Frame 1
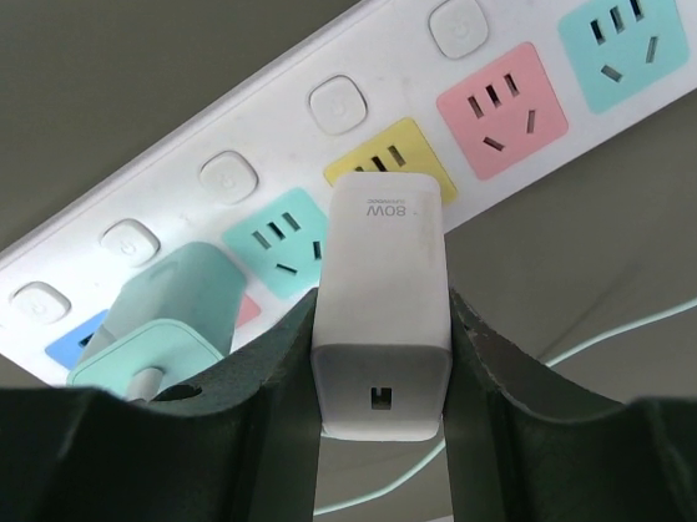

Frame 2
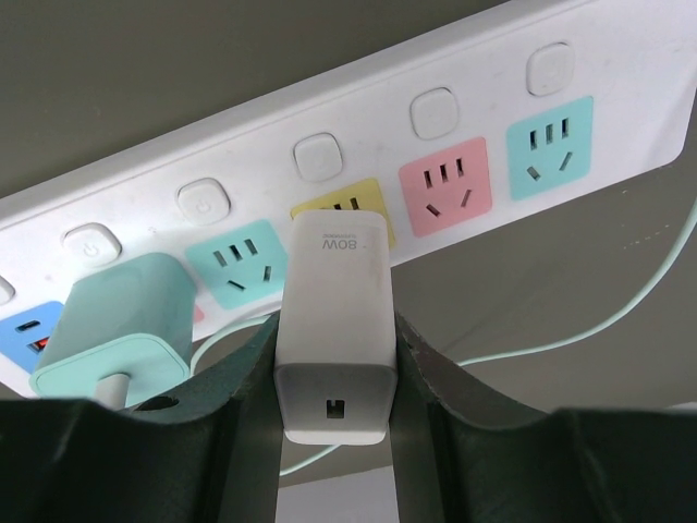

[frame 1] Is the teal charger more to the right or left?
Left.
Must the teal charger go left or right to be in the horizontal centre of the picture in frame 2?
Right.
